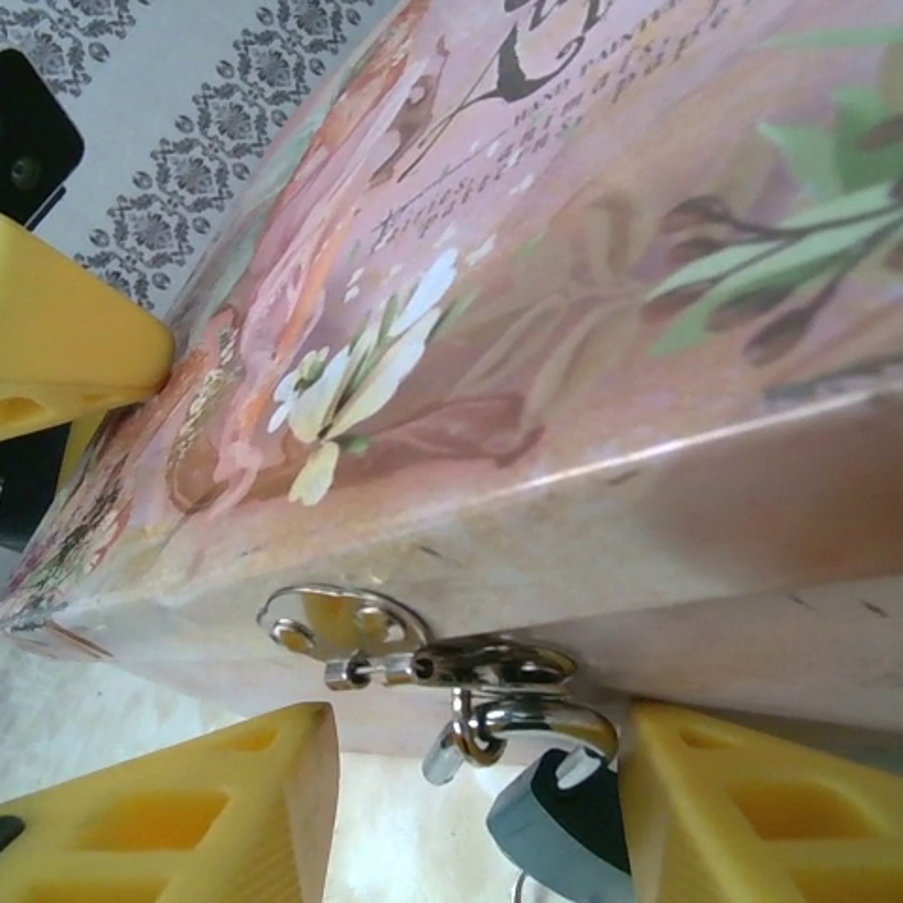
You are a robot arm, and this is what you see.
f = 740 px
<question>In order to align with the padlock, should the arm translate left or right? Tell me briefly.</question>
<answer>The answer is right.</answer>
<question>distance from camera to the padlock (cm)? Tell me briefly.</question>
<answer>I'd say 9.9 centimetres.</answer>
